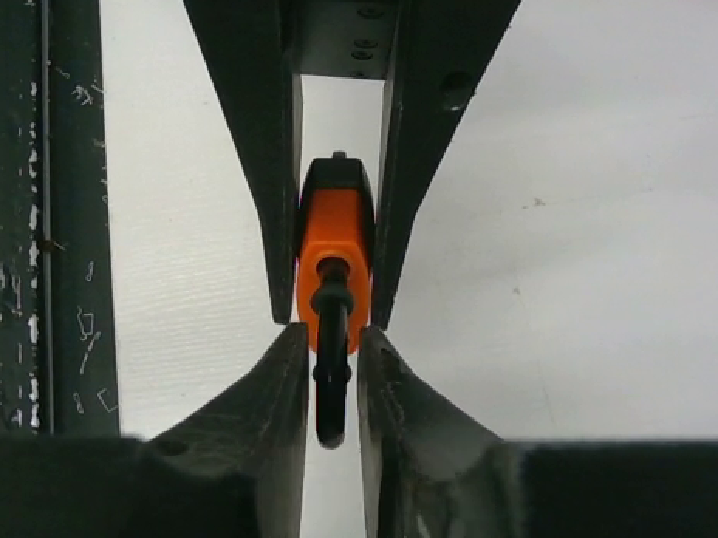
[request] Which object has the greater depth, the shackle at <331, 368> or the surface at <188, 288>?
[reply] the surface at <188, 288>
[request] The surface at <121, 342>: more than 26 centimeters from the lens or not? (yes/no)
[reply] yes
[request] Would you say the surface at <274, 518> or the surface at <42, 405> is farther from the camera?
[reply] the surface at <42, 405>
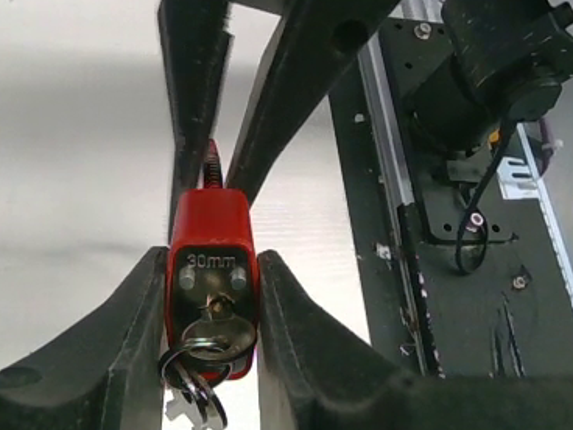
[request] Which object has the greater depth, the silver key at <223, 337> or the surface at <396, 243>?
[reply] the surface at <396, 243>
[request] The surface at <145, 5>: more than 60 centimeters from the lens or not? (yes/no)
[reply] no
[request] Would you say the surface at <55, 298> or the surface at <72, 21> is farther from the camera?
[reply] the surface at <72, 21>
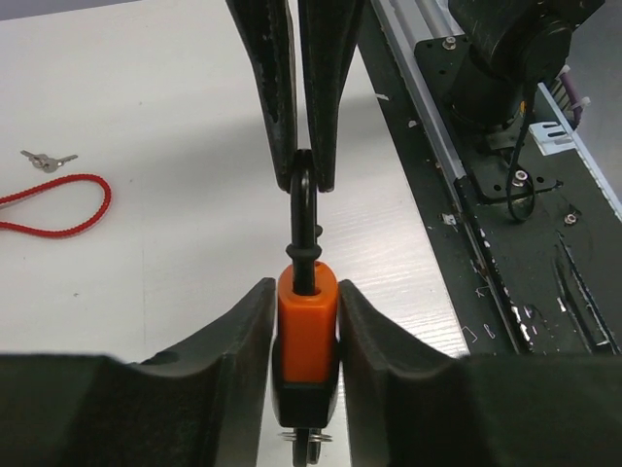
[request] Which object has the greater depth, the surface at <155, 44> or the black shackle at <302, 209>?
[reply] the surface at <155, 44>
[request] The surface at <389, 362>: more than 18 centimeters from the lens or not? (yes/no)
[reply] no
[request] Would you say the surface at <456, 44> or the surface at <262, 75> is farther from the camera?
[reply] the surface at <456, 44>
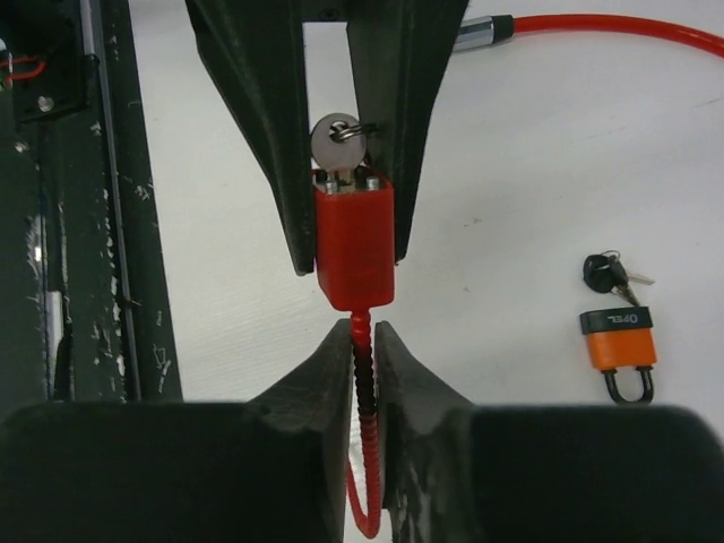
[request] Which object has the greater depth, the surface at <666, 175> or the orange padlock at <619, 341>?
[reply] the surface at <666, 175>
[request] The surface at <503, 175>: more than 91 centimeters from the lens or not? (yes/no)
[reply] no
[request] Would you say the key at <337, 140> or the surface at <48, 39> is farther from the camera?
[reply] the surface at <48, 39>
